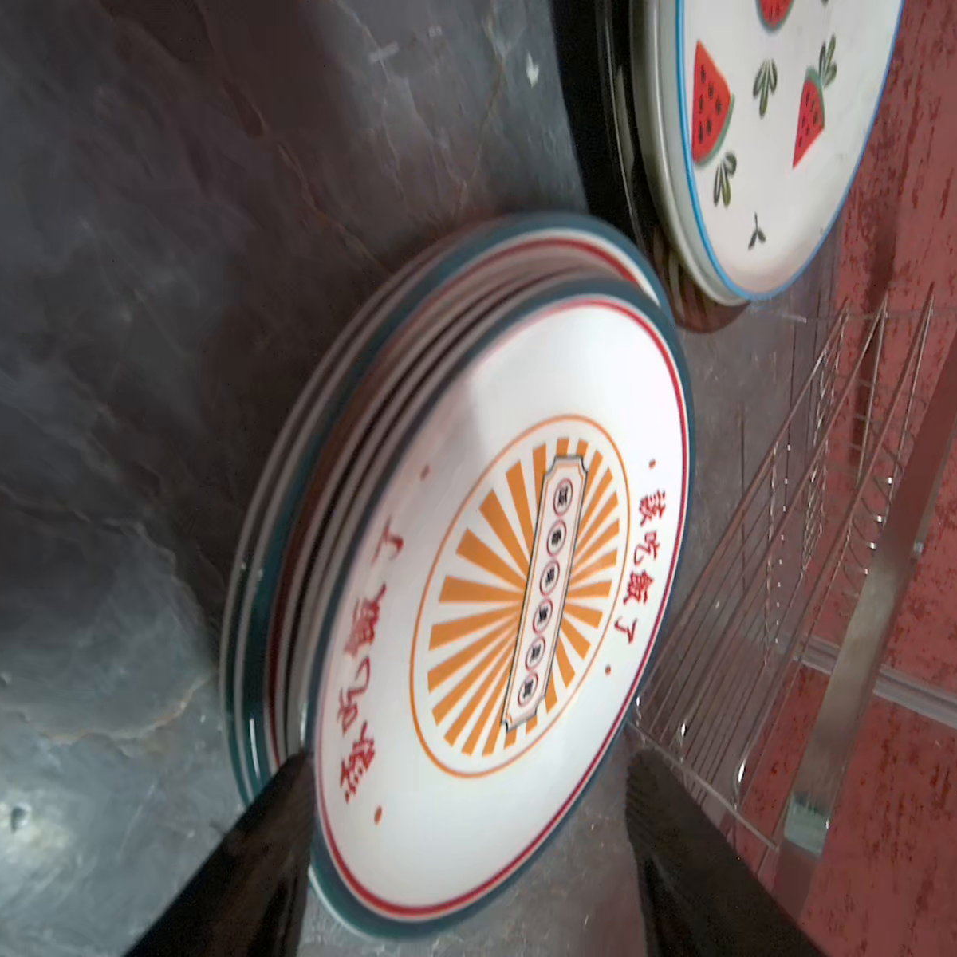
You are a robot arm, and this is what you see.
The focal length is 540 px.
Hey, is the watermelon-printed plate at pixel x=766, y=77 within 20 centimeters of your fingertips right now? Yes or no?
no
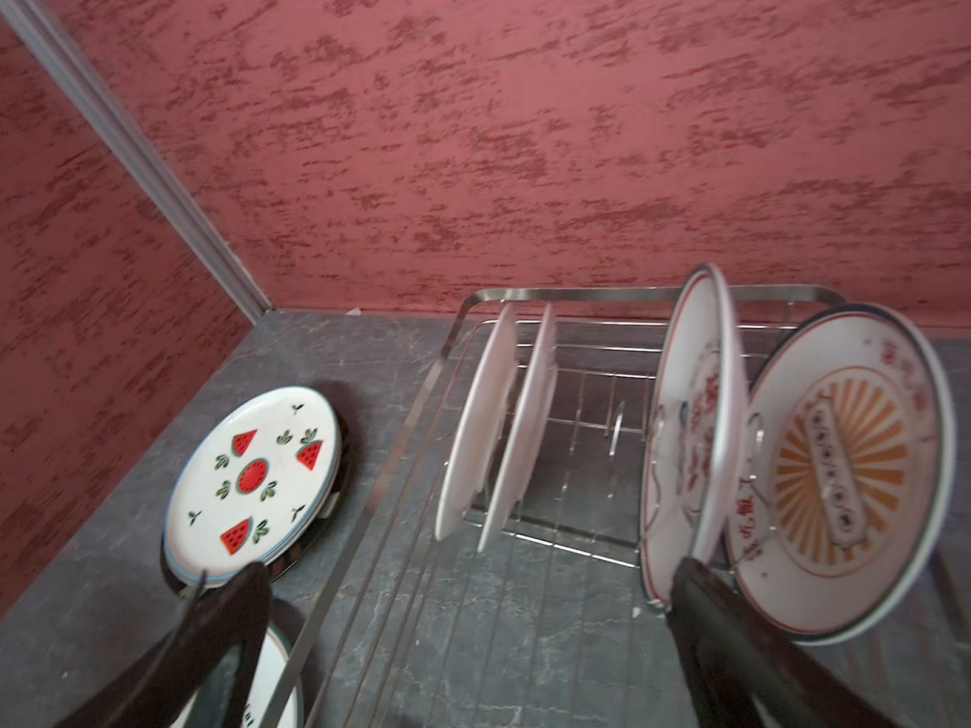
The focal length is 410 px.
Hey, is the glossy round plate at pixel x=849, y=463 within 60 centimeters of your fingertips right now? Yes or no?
yes
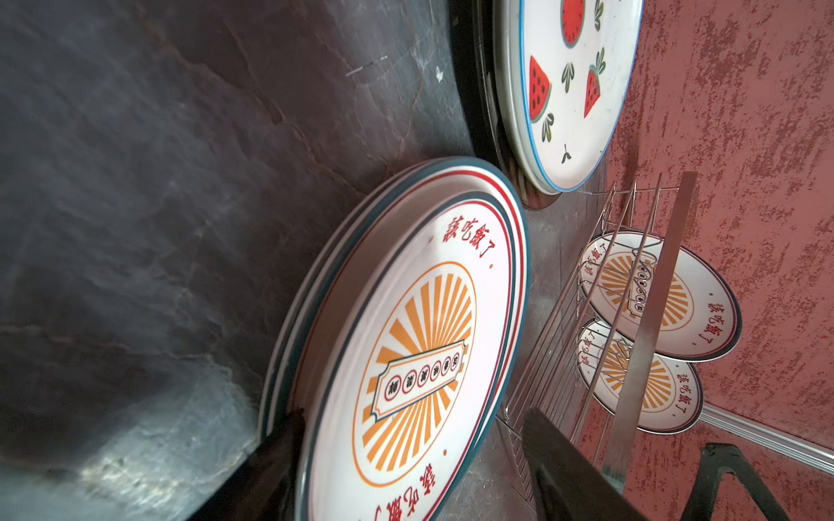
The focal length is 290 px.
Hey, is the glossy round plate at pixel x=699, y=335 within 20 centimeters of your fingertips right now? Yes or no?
no
